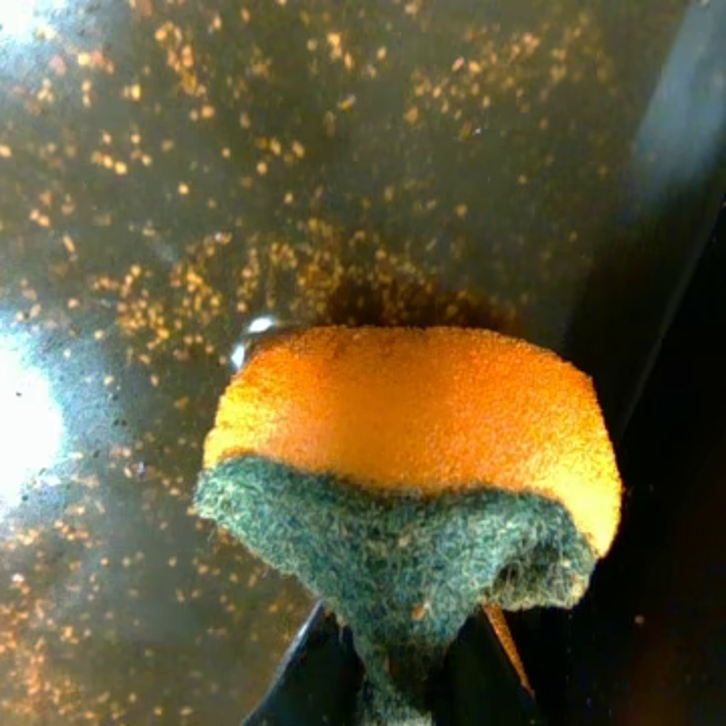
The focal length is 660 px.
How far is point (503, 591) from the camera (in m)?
0.082
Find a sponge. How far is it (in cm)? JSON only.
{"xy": [410, 472], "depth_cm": 7.3}
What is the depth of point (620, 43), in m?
0.085
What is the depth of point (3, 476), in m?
0.091
